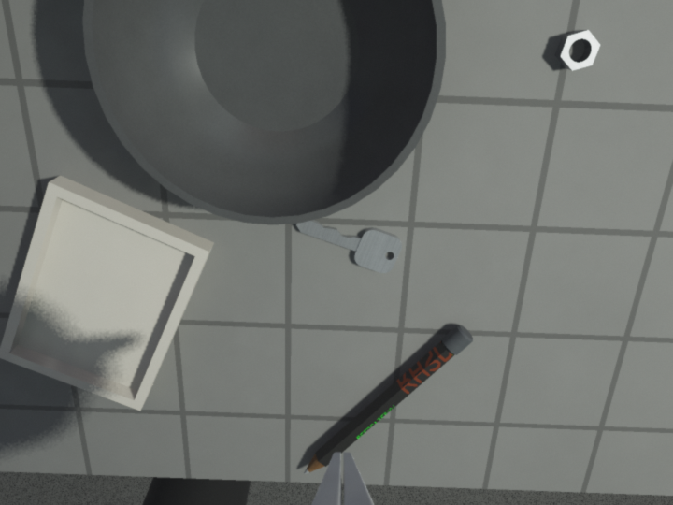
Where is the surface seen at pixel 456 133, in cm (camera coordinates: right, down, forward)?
(5.0, -4.9, 23.2)

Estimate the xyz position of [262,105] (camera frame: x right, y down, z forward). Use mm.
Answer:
(-30, -59, 225)

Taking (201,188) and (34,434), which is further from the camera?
(34,434)

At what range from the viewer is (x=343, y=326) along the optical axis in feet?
0.883

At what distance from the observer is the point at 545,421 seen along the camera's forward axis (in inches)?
11.42

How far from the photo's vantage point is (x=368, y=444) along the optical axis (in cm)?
29.7

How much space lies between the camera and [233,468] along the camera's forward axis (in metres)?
0.305

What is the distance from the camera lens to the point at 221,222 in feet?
0.816

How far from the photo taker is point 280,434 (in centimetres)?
29.5

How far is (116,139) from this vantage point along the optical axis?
0.235m

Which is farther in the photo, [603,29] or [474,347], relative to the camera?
[474,347]

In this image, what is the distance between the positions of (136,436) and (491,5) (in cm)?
26.5

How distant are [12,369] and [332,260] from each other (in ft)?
0.560

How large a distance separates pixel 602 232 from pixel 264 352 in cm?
16.6

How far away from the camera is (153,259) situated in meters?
0.253

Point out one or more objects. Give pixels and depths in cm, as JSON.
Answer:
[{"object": "tray", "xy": [101, 293], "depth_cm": 26.0}, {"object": "pencil", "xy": [393, 396], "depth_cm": 27.3}, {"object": "bowl", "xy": [267, 96], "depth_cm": 22.3}, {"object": "nut", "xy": [587, 53], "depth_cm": 21.6}, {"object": "key", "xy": [363, 245], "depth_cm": 24.9}]

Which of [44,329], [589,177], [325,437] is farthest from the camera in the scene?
[325,437]

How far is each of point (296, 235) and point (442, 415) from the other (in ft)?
0.403
